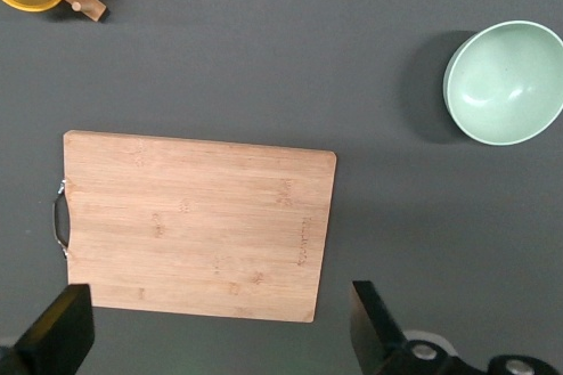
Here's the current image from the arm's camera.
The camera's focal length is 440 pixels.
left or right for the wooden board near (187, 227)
left
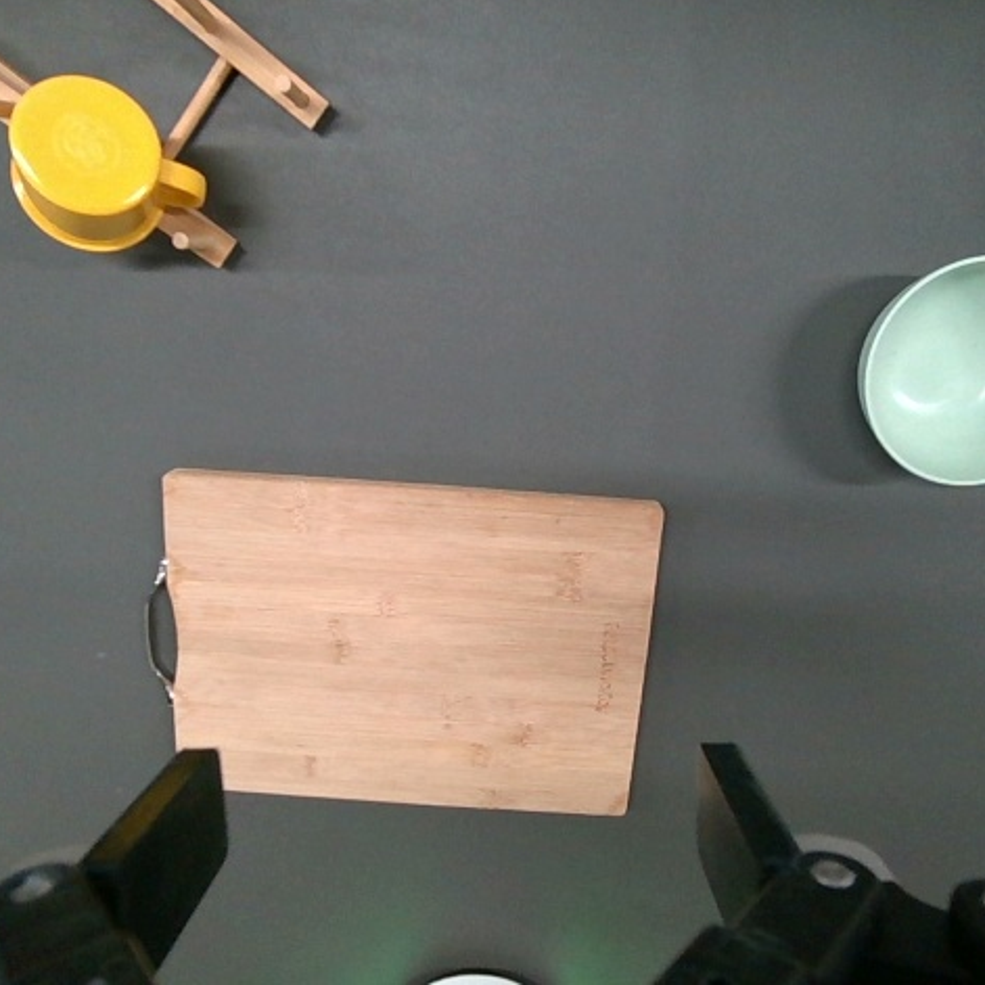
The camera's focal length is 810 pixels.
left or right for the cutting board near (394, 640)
left
